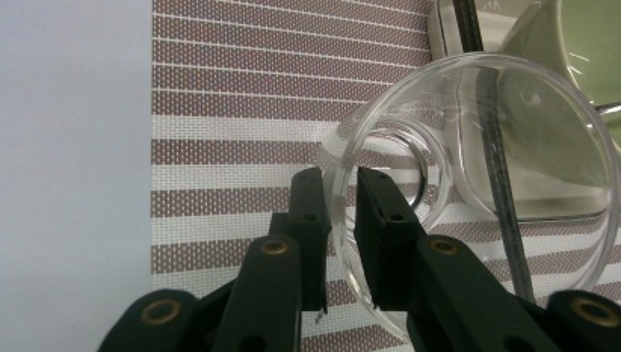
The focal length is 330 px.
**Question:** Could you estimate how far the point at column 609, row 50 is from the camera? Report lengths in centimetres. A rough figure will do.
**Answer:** 20

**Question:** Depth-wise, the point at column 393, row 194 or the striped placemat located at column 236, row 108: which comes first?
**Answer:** point at column 393, row 194

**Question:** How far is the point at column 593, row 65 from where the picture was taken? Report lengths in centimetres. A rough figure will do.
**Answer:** 21

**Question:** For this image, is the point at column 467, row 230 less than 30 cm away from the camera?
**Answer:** yes

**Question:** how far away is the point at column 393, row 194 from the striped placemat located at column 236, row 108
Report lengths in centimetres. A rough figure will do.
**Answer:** 9

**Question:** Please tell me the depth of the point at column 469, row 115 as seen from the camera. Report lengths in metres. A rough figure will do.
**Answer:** 0.18

